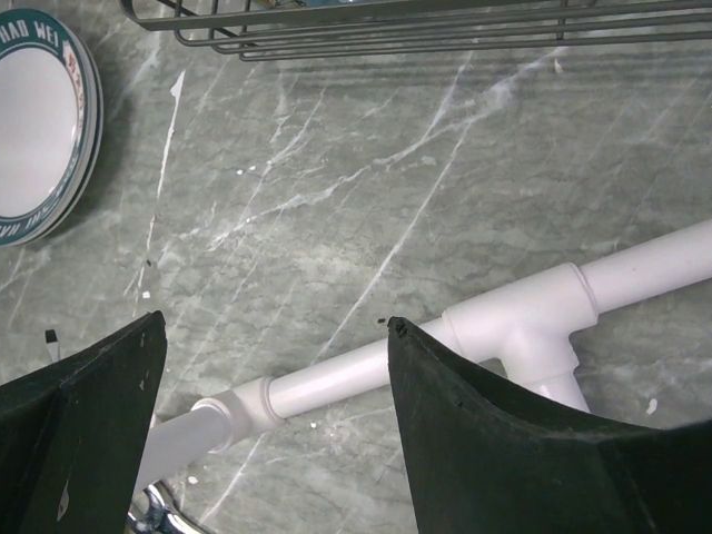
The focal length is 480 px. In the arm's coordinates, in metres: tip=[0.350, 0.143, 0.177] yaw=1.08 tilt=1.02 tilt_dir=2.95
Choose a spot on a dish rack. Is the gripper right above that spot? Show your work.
Dish rack: at (550, 27)
Going straight down, the gripper lands at: (398, 315)
Gap right in the picture ≈ 0.089 m
Gap up in the picture ≈ 0.161 m
Picture right, in the arm's axes = (cos(yaw), sin(yaw)) = (cos(1.08), sin(1.08)) = (0.471, 0.882)
Picture up, in the arm's axes = (-sin(yaw), cos(yaw)) = (-0.882, 0.471)
Move = gap right × picture right + gap up × picture up = 0.089 × (0.471, 0.882) + 0.161 × (-0.882, 0.471) = (-0.100, 0.154) m
Target = tip + move = (0.350, 0.143) + (-0.100, 0.154) = (0.250, 0.297) m
Distance to move = √((-0.100)² + 0.154²) = 0.184 m
Lined up (within 0.02 m)? 0.184 ≥ 0.02, so no
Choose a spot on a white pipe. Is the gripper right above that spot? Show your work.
White pipe: at (708, 249)
Going straight down, the gripper lands at: (398, 315)
Gap right in the picture ≈ 0.146 m
Gap up in the picture ≈ 0.032 m
Picture right, in the arm's axes = (cos(yaw), sin(yaw)) = (cos(1.08), sin(1.08)) = (0.471, 0.882)
Picture up, in the arm's axes = (-sin(yaw), cos(yaw)) = (-0.882, 0.471)
Move = gap right × picture right + gap up × picture up = 0.146 × (0.471, 0.882) + 0.032 × (-0.882, 0.471) = (0.041, 0.144) m
Target = tip + move = (0.350, 0.143) + (0.041, 0.144) = (0.391, 0.287) m
Distance to move = √(0.041² + 0.144²) = 0.150 m
Lined up (within 0.02 m)? 0.150 ≥ 0.02, so no
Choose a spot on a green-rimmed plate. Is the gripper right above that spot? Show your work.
Green-rimmed plate: at (13, 119)
Going straight down, the gripper lands at: (398, 315)
Gap right in the picture ≈ -0.332 m
Gap up in the picture ≈ 0.169 m
Picture right, in the arm's axes = (cos(yaw), sin(yaw)) = (cos(1.08), sin(1.08)) = (0.471, 0.882)
Picture up, in the arm's axes = (-sin(yaw), cos(yaw)) = (-0.882, 0.471)
Move = gap right × picture right + gap up × picture up = -0.332 × (0.471, 0.882) + 0.169 × (-0.882, 0.471) = (-0.305, -0.213) m
Target = tip + move = (0.350, 0.143) + (-0.305, -0.213) = (0.045, -0.070) m
Distance to move = √((-0.305)² + (-0.213)²) = 0.372 m
Lined up (within 0.02 m)? 0.372 ≥ 0.02, so no
